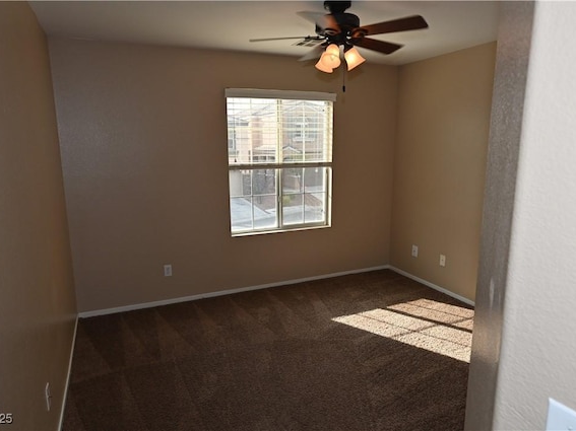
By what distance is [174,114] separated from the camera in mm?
3647

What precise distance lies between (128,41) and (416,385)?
3.56 meters

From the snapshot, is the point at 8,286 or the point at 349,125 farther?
the point at 349,125

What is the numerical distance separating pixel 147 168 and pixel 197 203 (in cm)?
58

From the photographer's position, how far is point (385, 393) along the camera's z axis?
8.35 ft

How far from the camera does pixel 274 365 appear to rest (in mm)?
2854

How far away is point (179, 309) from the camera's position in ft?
12.4

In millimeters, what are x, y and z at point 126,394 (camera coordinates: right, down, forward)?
(-1069, 1189, 2524)

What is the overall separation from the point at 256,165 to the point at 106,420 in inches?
104

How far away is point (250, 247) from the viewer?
4.20 meters

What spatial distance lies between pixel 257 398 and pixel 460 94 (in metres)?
3.32

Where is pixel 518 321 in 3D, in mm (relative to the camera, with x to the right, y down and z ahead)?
(357, 165, 604)

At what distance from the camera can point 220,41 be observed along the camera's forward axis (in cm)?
333

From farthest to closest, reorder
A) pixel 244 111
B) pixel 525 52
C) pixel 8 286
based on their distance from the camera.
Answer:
pixel 244 111 → pixel 8 286 → pixel 525 52

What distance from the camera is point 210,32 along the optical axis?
10.1 feet

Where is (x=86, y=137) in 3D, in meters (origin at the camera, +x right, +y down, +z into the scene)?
(-1.79, -0.69, 3.38)

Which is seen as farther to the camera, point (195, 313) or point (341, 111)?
point (341, 111)

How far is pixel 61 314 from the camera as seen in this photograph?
2608 millimetres

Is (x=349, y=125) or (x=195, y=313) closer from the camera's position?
(x=195, y=313)

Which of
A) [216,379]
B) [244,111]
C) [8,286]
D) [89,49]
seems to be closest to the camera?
[8,286]

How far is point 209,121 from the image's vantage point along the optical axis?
12.4 ft

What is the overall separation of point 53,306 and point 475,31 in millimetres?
3683

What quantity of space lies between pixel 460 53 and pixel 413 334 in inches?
106
